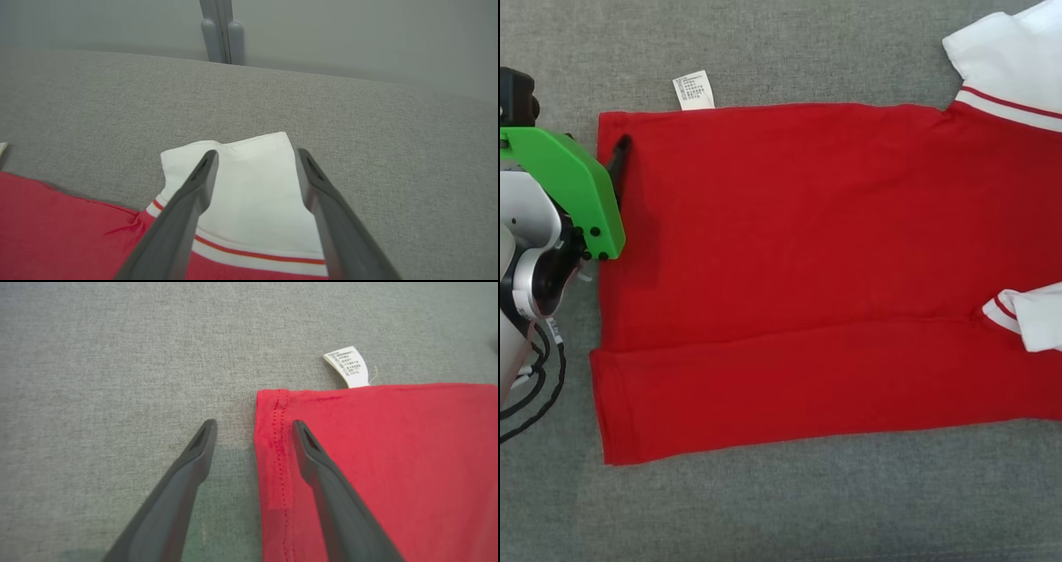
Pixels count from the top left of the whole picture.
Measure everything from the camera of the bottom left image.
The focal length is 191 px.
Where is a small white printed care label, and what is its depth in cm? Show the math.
Location: (349, 365)
Edge pixels: (337, 349), (366, 385)
Size in the image = √((366 − 337)² + (385 − 349)²) = 46 px
Real size ≈ 3.2 cm
Distance from the camera = focal length × real size / size in the image = 191 × 3.2 / 46 = 13.3 cm
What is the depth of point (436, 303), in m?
0.179
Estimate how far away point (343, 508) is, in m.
0.061
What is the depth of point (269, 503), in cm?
10.0
